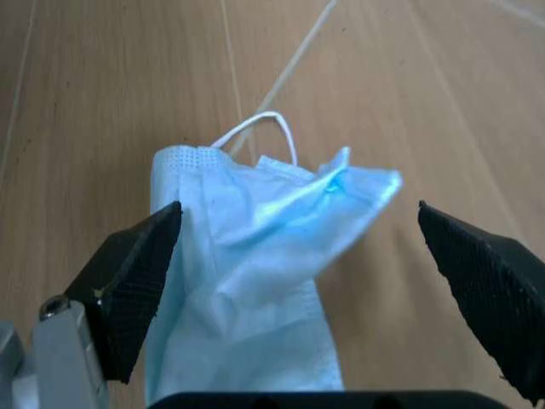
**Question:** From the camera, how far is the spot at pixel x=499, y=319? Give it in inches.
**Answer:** 3.1 inches, roughly.

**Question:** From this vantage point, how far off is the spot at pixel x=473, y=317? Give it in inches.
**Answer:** Its depth is about 3.5 inches.

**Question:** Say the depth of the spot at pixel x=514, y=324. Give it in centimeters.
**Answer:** About 7.5 centimeters.

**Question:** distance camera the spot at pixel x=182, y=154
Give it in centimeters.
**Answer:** The camera is 15.5 centimeters from the spot at pixel x=182, y=154.

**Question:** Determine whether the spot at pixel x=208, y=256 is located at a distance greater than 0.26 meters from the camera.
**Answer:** no

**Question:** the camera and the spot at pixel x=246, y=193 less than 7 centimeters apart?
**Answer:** no

